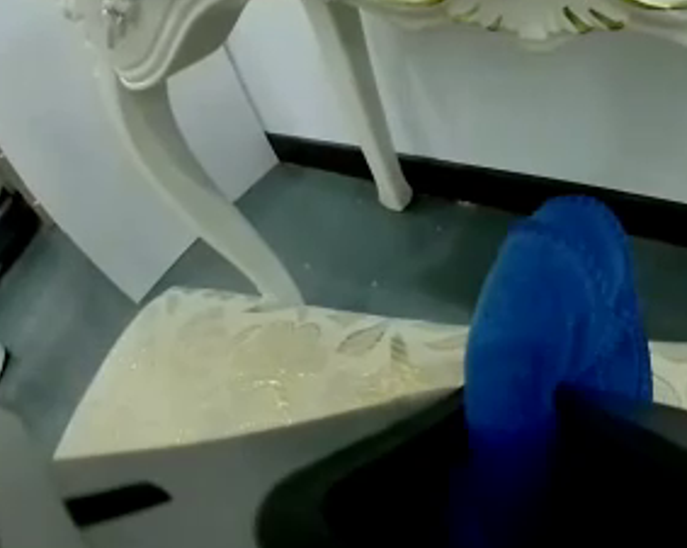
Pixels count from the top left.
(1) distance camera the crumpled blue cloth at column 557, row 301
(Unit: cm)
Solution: ~8.6 cm.
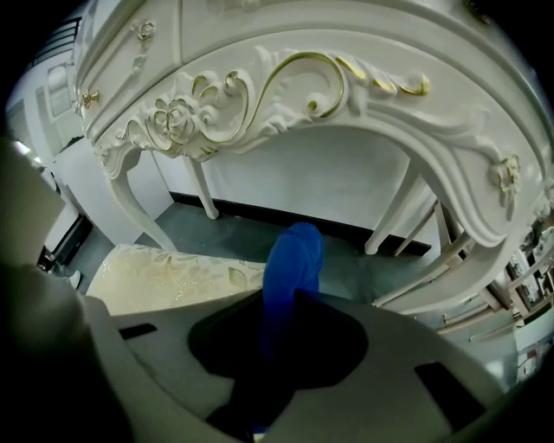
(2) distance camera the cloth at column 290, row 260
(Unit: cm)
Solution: ~9.8 cm.
